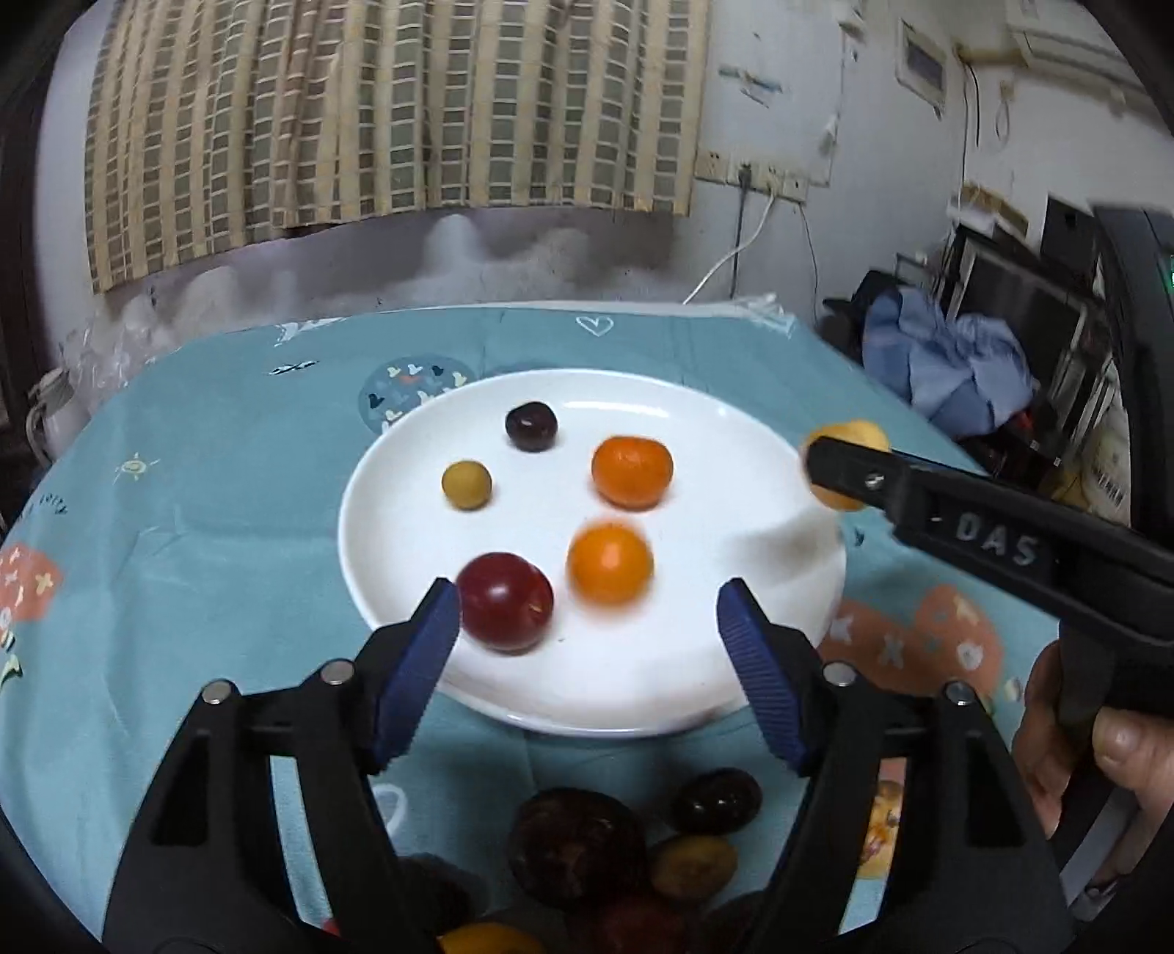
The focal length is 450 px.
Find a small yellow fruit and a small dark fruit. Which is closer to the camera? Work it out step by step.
Small yellow fruit: pixel (467, 481), depth ≈ 22.5 cm
Small dark fruit: pixel (532, 425), depth ≈ 27.4 cm
Compare the depths: 22.5 < 27.4
Closer: small yellow fruit
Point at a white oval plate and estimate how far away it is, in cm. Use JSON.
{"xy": [650, 667], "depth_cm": 17.1}
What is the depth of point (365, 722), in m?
0.06
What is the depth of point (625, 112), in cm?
64.8
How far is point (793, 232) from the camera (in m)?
1.00
